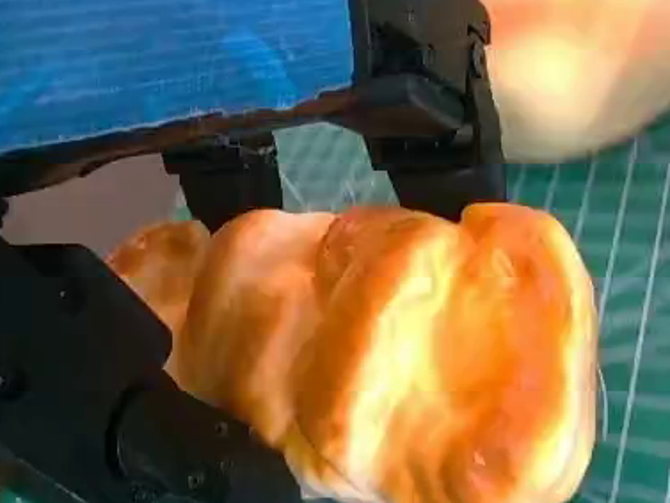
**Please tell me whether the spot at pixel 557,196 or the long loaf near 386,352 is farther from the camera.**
The spot at pixel 557,196.

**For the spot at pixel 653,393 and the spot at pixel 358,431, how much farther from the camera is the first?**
32 mm more distance.

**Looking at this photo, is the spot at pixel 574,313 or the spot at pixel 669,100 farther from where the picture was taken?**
The spot at pixel 669,100 lies farther out.

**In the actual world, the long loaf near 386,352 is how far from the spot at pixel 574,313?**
That's roughly 31 mm.

